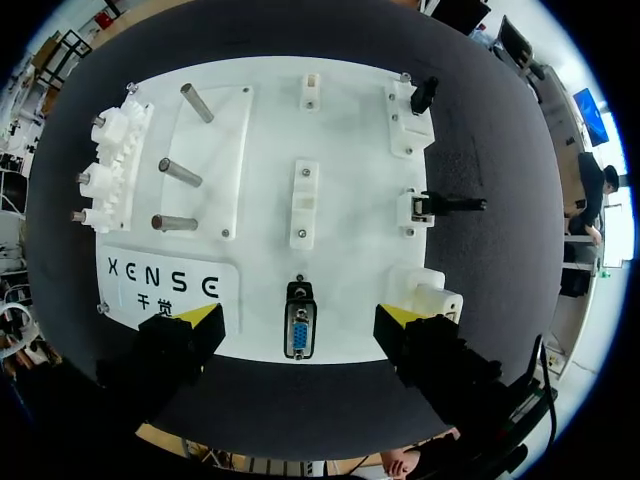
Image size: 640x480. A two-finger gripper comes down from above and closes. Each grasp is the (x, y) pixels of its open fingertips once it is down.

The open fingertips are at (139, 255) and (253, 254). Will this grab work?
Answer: No

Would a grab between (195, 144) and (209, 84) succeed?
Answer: Yes

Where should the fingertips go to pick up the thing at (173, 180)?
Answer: [[138, 203], [250, 188]]

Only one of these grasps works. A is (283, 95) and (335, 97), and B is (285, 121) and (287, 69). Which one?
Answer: A

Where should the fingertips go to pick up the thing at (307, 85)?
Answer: [[286, 93], [332, 94]]

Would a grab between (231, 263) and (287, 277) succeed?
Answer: No

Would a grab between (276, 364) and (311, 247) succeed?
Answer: Yes

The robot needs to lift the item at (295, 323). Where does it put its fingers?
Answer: [[267, 313], [329, 314]]

